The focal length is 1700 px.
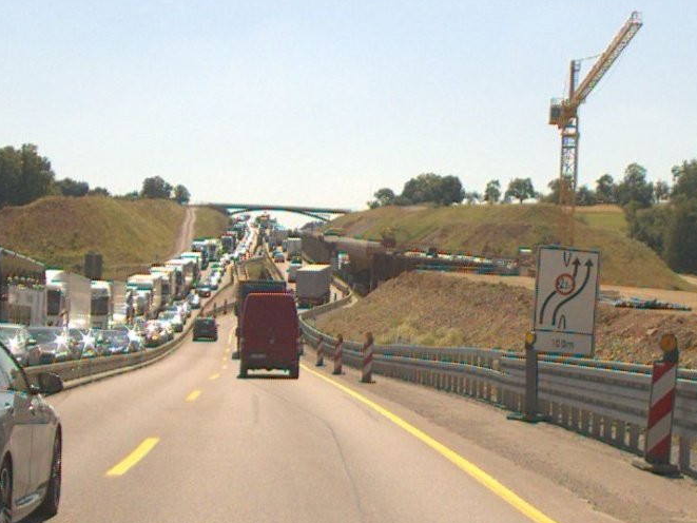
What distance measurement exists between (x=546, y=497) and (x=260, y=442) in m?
6.50

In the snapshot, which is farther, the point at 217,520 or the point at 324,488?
the point at 324,488

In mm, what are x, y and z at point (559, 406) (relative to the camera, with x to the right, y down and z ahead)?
(3703, 2433, 29953)

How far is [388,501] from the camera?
1444 cm

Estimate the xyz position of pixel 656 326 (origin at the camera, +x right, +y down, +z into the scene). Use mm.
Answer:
(10466, 2117, 58100)

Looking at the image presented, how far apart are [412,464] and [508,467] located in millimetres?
1038

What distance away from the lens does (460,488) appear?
15.8 meters

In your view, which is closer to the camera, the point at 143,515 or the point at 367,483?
the point at 143,515

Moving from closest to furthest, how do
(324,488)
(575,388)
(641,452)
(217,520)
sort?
1. (217,520)
2. (324,488)
3. (641,452)
4. (575,388)

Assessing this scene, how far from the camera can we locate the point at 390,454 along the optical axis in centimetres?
1956

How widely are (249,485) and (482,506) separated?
8.16 feet

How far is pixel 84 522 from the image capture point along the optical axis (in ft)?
41.2

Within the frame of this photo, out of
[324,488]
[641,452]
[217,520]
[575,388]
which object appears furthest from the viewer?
[575,388]

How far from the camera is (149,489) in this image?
14.9 meters

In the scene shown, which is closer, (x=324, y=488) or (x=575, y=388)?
(x=324, y=488)

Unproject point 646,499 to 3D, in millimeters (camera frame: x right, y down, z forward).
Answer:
(2695, 2049, 15383)

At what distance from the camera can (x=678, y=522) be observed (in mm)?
13492

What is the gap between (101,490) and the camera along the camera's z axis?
14.8 meters

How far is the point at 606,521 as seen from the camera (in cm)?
1348

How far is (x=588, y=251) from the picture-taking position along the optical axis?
3318 centimetres

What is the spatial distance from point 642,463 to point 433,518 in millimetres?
6664

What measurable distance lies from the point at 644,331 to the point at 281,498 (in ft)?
148

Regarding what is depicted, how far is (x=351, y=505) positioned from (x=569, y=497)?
7.82 feet
